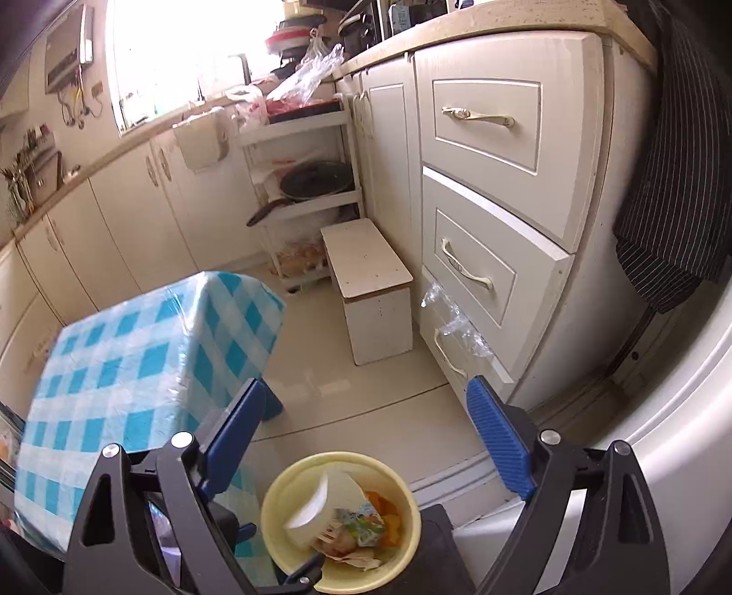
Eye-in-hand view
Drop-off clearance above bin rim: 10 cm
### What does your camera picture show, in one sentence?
It shows a kitchen with pale cabinets, a checked table cover, a shelf rack with a pan, and a bin of rubbish near my gripper.

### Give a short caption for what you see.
Kitchen floor with an open rubbish bin

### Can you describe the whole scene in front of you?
I'm in a kitchen with cream-white cabinets and drawers, and a bright window over the counter. A table with a blue and white checked cover is on the left, and a white shelf rack holding a dark pan stands in the corner near a small white stool. Between my two gripper fingers is a pale yellow bin with some rubbish in it.

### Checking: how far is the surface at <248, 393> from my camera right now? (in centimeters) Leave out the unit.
9.5

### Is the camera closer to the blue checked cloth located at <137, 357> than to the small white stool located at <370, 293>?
Yes

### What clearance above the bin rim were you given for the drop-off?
10 cm

